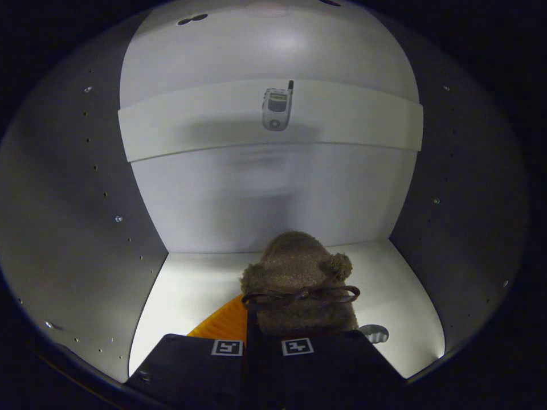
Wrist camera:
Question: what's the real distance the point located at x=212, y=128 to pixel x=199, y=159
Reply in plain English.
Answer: Close to 37 mm.

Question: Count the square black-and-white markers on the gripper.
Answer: There are two square markers on the gripper.

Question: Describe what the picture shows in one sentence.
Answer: A wide-angle view shows a fuzzy brown item with a dark cord around it and two tufts at its sides, in front of a pale surface and a white backdrop with a picture of a mobile phone, with an orange item partly hidden beside it.

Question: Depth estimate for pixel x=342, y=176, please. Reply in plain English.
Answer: Approximately 185 mm.

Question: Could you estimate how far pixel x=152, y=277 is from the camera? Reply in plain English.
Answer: Its depth is about 187 mm.

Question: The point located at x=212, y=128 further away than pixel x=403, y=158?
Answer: no

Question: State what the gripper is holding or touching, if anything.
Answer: The gripper appears to be holding or touching a fuzzy brown item with a dark cord around it.

